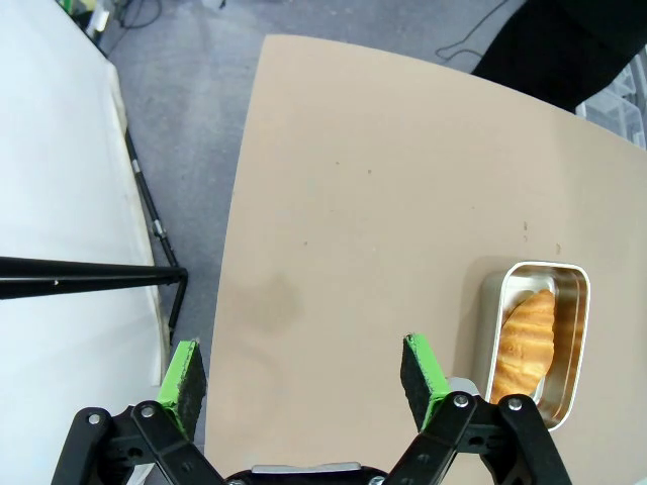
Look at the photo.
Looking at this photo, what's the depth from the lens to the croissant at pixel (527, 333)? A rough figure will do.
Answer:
The depth is 33 cm.
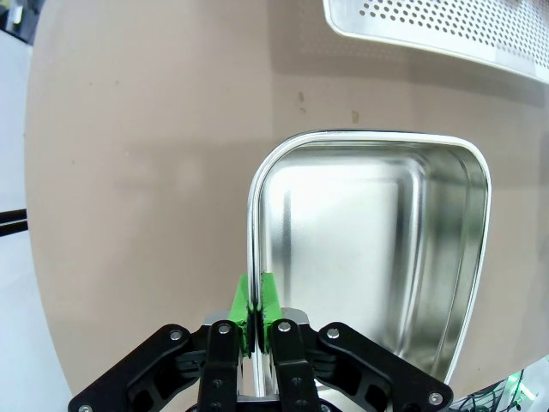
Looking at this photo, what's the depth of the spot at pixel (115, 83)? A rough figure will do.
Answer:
The depth is 28 cm.
